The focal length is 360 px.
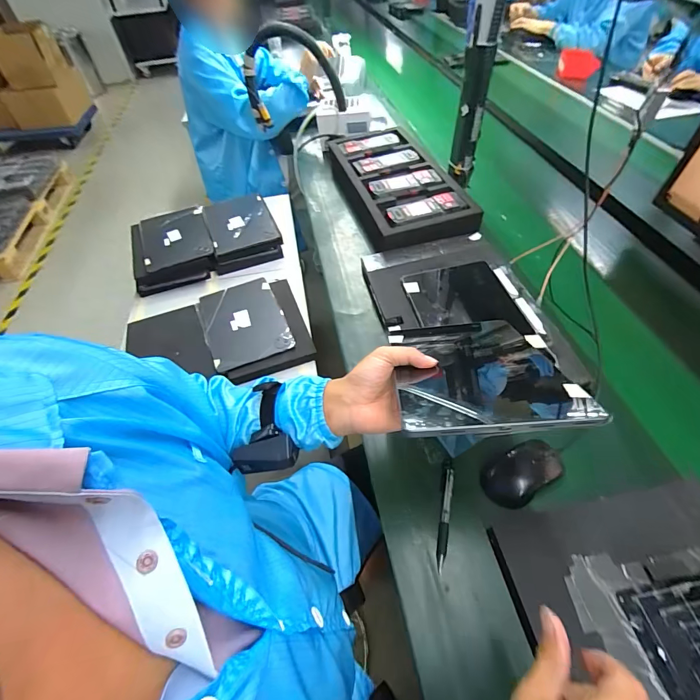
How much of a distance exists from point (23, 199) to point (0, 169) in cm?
27.6

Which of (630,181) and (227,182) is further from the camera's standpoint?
(227,182)

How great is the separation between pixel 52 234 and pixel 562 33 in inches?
104.33

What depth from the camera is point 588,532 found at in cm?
41.4

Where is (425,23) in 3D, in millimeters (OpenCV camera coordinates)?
(404, -1755, 1964)

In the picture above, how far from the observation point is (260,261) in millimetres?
965

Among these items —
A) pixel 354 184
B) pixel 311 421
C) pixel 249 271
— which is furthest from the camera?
pixel 249 271

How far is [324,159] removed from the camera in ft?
3.645

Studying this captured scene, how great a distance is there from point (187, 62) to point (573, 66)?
1.346 meters

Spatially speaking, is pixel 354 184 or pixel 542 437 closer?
pixel 542 437

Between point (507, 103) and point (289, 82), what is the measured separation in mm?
964

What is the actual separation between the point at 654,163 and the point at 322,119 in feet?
3.302

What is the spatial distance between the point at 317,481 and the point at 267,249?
60.1 cm

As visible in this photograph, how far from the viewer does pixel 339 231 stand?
861 mm

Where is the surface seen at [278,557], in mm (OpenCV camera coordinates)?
(-75, 217, 382)

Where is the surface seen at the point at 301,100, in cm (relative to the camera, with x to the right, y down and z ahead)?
(-15.1, -77.0, 112.5)

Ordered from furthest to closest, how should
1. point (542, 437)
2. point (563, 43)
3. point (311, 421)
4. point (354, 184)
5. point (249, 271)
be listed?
point (563, 43), point (249, 271), point (354, 184), point (542, 437), point (311, 421)

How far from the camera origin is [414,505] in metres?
0.495

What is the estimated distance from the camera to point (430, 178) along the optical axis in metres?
0.845

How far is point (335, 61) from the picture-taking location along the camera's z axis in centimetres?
111.1

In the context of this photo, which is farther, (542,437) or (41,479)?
(542,437)

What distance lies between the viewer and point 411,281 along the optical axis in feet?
2.223

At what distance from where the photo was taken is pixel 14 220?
5.728ft
